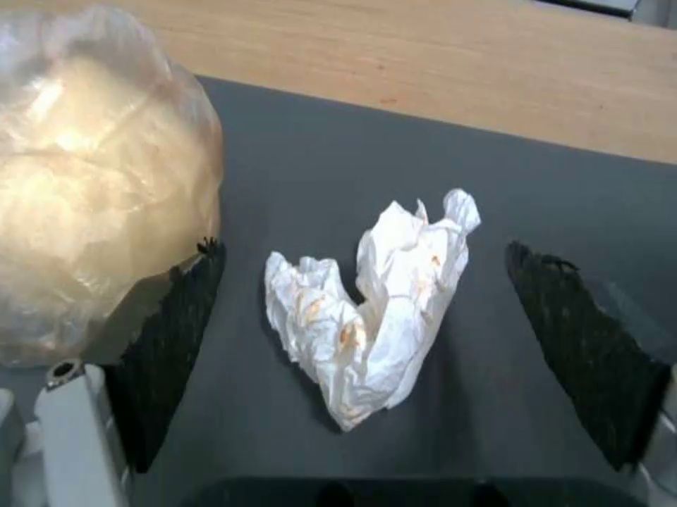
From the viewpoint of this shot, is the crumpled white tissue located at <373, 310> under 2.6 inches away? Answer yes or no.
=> No.
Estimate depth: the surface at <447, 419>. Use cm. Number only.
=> 11.0
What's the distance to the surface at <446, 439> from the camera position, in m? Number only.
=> 0.107
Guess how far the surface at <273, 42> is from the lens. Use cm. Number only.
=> 23.4
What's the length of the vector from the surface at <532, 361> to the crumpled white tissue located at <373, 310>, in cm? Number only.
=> 6.8
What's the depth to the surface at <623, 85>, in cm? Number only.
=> 28.9
